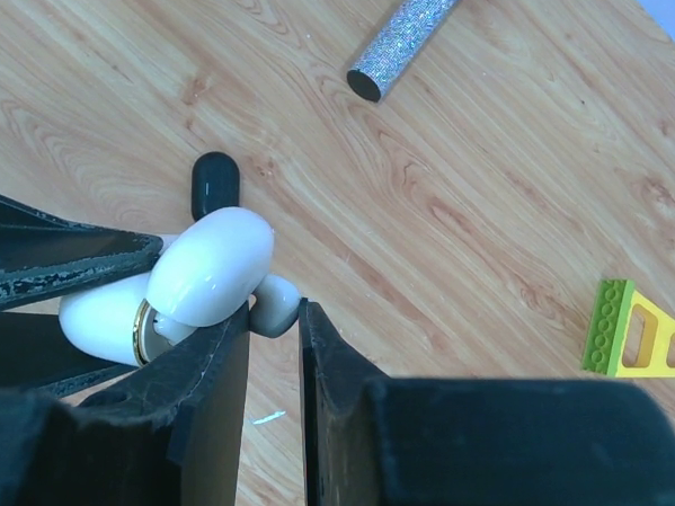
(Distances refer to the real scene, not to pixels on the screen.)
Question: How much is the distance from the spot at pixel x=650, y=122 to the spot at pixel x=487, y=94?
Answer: Approximately 20.1 cm.

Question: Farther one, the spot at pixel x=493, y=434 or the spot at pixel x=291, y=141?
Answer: The spot at pixel x=291, y=141.

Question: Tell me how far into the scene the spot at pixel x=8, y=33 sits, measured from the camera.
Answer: Approximately 36.4 cm.

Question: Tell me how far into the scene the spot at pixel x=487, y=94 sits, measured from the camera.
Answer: Approximately 49.7 cm.

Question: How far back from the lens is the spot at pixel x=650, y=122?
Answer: Approximately 55.7 cm.

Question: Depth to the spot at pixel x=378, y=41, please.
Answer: Approximately 42.9 cm.

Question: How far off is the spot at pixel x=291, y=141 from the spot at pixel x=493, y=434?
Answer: Approximately 41.7 cm.

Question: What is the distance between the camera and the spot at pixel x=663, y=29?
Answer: Approximately 57.1 cm.

